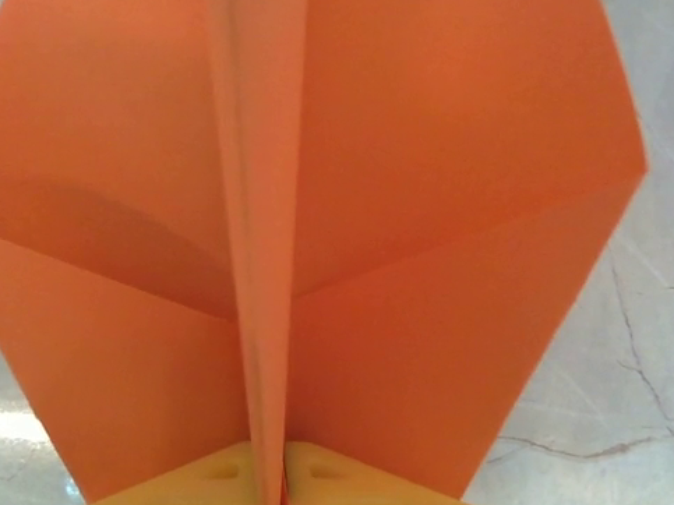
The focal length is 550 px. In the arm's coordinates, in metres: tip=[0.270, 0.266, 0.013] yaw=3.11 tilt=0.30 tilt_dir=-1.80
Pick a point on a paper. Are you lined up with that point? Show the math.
Paper: pixel (413, 205)
Spot straight below the gripper: (274, 458)
Offset right in the picture ~ 0.022 m
Offset up in the picture ~ 0.044 m
Picture right, in the arm's axes = (cos(yaw), sin(yaw)) = (cos(3.11), sin(3.11)) = (-1.000, 0.032)
Picture up, in the arm's axes = (-sin(yaw), cos(yaw)) = (-0.032, -1.000)
Move = offset right * picture right + offset up * picture up = 0.022 * (-1.000, 0.032) + 0.044 * (-0.032, -1.000) = (-0.023, -0.043) m
Target = tip + move = (0.270, 0.266) + (-0.023, -0.043) = (0.247, 0.223) m
Length of the move = sqrt((-0.023)**2 + (-0.043)**2) = 0.049 m
Lined up (within 0.02 m)? 0.049 >= 0.02, so no
